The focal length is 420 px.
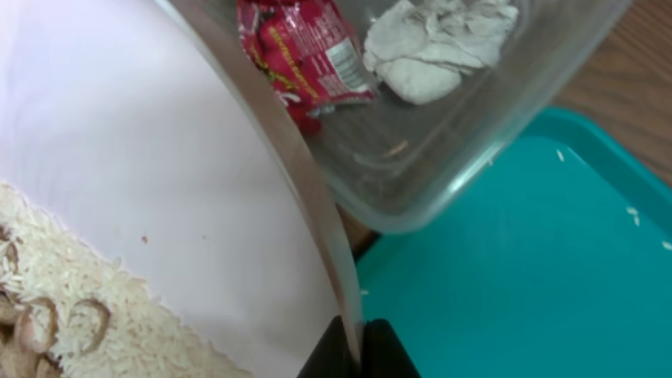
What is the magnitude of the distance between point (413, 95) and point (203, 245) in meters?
0.152

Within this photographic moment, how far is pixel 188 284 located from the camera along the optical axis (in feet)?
0.384

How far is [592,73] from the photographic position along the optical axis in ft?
0.809

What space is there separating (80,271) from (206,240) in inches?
1.79

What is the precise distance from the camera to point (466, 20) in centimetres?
20.5

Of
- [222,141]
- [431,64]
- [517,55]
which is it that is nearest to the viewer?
[222,141]

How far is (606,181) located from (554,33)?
0.311 feet

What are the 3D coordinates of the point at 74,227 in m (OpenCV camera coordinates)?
(-0.076, 0.011, 0.127)

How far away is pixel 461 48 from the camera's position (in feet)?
0.697

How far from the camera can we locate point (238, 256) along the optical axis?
0.108m

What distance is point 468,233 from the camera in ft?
0.818

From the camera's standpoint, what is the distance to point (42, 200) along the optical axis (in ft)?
0.424

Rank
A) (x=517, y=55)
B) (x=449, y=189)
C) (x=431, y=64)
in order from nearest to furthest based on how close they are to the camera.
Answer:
1. (x=449, y=189)
2. (x=431, y=64)
3. (x=517, y=55)

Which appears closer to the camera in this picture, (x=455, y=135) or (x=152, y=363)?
(x=152, y=363)

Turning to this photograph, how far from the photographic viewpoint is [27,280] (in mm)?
131

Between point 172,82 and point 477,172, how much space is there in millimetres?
103

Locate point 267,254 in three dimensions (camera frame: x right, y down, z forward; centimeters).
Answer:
(-1.6, 1.6, 10.3)

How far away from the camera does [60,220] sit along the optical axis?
0.420ft

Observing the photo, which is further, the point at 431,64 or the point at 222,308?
the point at 431,64

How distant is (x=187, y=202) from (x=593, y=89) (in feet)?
0.809

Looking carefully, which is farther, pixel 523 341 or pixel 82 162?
pixel 523 341

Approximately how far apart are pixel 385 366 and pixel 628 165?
0.228m

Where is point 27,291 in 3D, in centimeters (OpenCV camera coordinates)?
(-9.3, 3.1, 13.1)
